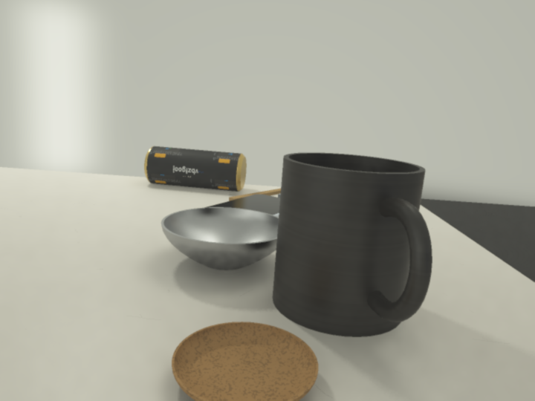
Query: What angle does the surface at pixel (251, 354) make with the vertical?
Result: about 90 degrees
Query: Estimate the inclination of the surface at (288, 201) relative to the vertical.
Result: about 0 degrees
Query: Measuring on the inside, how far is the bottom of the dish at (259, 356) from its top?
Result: about 8 mm
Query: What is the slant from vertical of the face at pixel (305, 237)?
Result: about 0 degrees
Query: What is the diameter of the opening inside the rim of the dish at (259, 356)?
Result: about 63 mm
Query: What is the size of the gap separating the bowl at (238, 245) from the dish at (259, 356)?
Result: about 66 mm
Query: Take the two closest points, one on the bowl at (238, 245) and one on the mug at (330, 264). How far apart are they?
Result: about 8 mm
